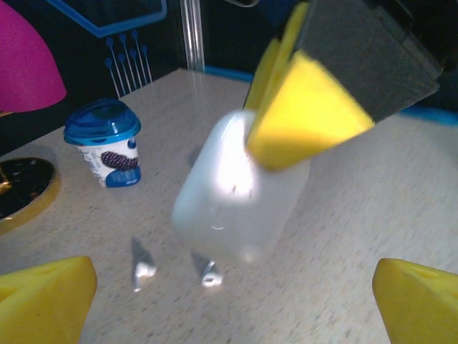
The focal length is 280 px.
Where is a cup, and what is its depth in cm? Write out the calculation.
Pixel: (104, 143)
Edges: (83, 107), (140, 175)
Size in the image = sqrt((140 - 83)**2 + (175 - 107)**2) = 89 px
Actual size ~ 12.3 cm
Distance = focal length * actual size / size in the image = 280 * 12.3 / 89 = 38.7 cm
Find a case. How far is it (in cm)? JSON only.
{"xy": [229, 193], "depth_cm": 10.3}
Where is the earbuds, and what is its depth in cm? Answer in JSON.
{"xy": [210, 274], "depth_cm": 29.2}
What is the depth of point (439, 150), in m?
0.471
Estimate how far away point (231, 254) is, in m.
0.108
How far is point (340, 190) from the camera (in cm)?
40.2
